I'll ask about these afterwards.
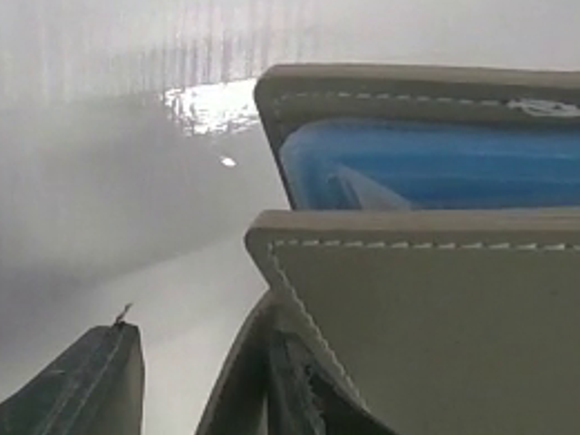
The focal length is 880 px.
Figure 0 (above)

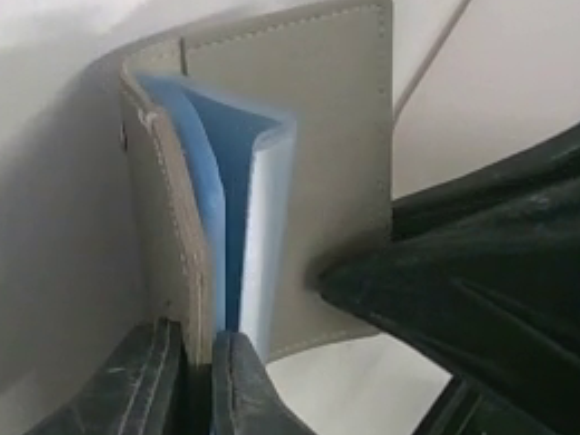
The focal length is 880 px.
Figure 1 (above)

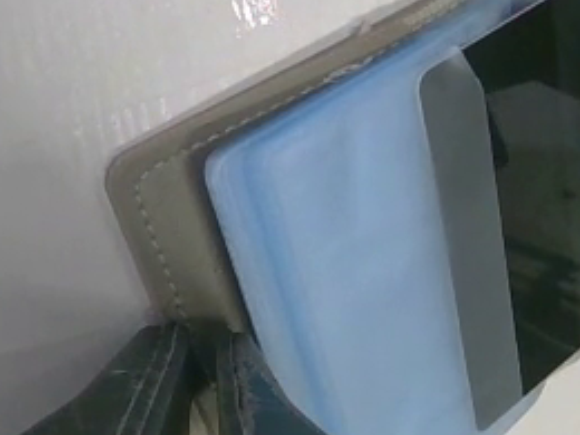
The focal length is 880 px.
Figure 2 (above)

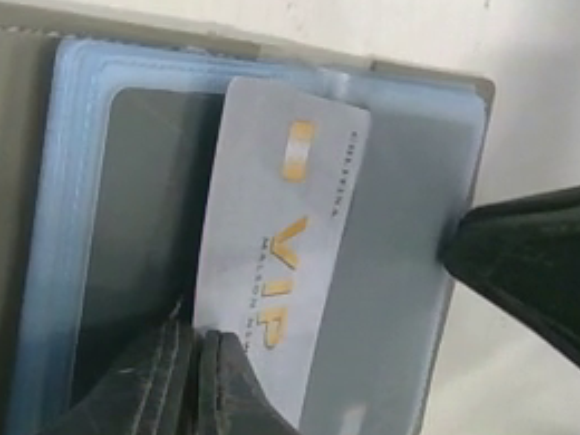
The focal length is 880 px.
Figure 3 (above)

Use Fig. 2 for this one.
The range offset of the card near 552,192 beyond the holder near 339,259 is 3.1 cm.
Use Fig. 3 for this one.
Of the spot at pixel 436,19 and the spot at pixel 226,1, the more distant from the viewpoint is the spot at pixel 436,19.
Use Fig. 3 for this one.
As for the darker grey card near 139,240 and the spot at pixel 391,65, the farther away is the spot at pixel 391,65.
